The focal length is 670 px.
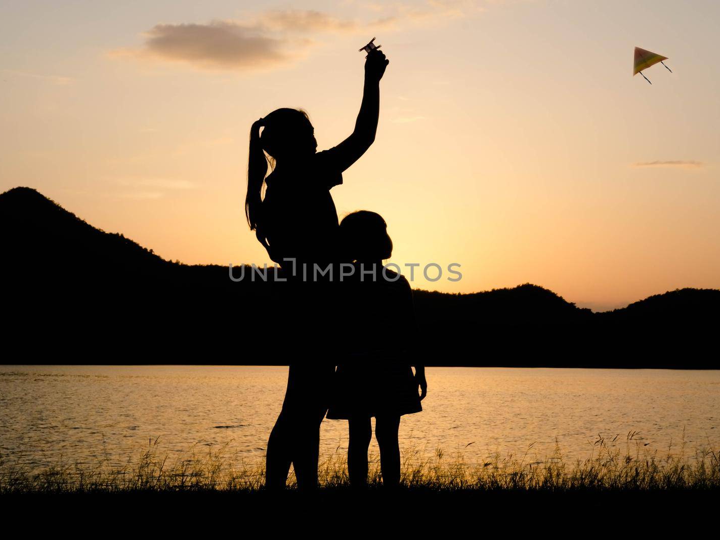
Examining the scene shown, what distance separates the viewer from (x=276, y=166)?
423 centimetres

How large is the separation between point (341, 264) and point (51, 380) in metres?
75.8

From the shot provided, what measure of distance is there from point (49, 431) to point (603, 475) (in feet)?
73.4

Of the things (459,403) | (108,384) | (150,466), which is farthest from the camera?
(108,384)

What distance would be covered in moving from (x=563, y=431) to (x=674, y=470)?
885 inches

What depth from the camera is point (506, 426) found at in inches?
1347

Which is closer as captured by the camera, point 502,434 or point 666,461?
point 666,461

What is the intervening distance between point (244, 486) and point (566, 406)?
4736 centimetres

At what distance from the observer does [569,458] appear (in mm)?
20568

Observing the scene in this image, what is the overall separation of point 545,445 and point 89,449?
51.6 ft

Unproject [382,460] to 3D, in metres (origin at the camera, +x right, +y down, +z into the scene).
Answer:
(0.18, 1.58, 5.57)

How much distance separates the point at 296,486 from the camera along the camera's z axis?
4.72 metres

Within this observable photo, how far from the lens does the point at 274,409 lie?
138 ft

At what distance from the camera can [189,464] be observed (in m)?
15.7

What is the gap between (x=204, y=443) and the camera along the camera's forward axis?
22.3m

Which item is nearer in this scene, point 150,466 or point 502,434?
point 150,466

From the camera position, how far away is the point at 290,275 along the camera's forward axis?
3974mm

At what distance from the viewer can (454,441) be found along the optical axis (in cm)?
2487

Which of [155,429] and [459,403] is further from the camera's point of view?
[459,403]

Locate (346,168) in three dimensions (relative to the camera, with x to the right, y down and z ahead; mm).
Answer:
(-82, -604, 3999)

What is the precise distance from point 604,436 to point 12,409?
2988cm

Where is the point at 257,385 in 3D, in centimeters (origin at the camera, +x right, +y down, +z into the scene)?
(-1093, 1237, 7175)

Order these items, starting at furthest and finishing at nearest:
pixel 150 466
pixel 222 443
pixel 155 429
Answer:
pixel 155 429 > pixel 222 443 > pixel 150 466
